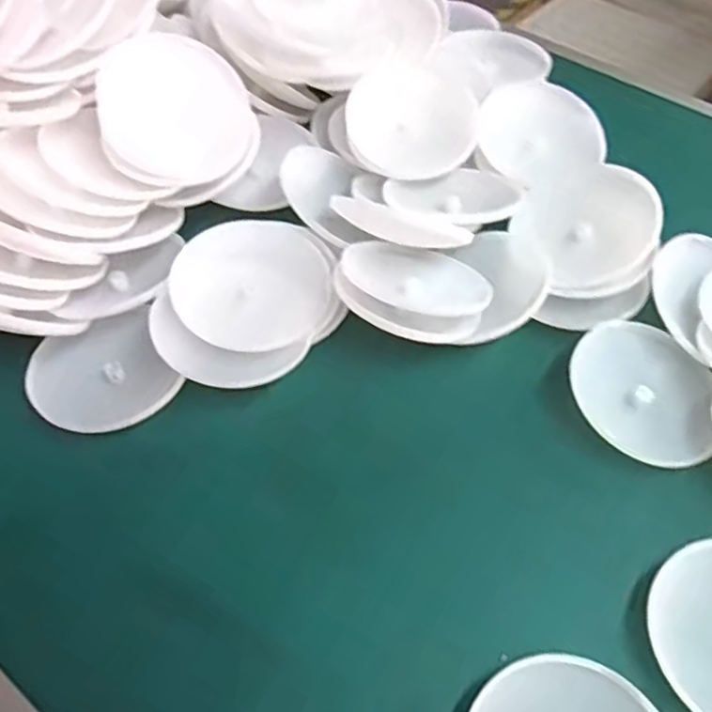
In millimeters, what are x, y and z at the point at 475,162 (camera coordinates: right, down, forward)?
(107, -173, 602)

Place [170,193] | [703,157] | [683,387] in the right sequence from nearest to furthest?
[683,387], [170,193], [703,157]

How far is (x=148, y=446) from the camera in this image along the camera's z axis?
1.544ft

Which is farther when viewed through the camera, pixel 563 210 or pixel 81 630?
pixel 563 210

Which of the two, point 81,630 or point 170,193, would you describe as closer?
point 81,630

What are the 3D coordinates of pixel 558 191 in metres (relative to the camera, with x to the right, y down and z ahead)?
(0.167, -0.136, 0.554)

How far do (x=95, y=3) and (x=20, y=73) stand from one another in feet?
0.307

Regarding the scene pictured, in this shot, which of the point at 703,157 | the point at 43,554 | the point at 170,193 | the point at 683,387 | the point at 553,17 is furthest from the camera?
the point at 553,17

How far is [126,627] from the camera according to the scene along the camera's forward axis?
464 millimetres

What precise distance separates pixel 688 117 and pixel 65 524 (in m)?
0.648

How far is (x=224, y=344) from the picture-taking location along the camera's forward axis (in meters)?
0.471

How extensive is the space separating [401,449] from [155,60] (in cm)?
35.5

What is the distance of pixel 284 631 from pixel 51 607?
0.545ft

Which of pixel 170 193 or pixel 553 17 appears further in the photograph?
pixel 553 17

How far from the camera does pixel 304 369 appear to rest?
51.6 centimetres

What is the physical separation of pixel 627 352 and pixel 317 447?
24.2 centimetres

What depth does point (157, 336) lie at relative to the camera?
47.1 centimetres

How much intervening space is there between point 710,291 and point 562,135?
188 millimetres

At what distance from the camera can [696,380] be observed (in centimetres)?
48.0

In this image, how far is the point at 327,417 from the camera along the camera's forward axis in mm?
527

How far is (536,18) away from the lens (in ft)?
6.442

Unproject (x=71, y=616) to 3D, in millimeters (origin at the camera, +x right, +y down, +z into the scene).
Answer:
(-187, 171, 443)

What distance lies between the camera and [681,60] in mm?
1818
